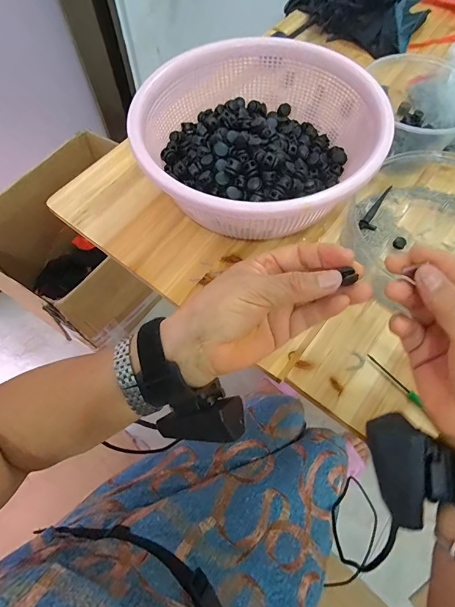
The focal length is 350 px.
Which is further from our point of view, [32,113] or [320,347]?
[32,113]

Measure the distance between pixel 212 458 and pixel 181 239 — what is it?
1.050 feet

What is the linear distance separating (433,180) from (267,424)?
437mm

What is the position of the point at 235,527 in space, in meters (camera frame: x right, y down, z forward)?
(0.010, 0.283, 0.444)

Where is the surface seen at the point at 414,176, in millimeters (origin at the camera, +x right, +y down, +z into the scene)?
(249, -168, 467)

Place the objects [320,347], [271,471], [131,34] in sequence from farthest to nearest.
[131,34] > [271,471] > [320,347]

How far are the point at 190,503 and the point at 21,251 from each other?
1.053 meters

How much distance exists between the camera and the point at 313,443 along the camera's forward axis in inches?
23.14

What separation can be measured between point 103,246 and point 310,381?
291mm

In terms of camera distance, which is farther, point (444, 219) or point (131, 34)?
point (131, 34)

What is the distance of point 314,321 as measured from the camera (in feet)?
0.867

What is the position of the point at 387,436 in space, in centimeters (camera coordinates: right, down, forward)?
(11.1, 9.2, 24.3)

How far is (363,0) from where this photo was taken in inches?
22.89

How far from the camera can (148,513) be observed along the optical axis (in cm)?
42.2

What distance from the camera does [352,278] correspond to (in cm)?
24.5

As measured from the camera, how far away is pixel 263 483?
1.684 feet

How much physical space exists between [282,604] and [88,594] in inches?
11.67

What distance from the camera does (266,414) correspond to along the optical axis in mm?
608

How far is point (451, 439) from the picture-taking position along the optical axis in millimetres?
222

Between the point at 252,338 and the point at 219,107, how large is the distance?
373 millimetres

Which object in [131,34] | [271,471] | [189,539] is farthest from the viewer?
[131,34]

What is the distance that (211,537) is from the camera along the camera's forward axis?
0.418 metres

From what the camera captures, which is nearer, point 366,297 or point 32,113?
point 366,297
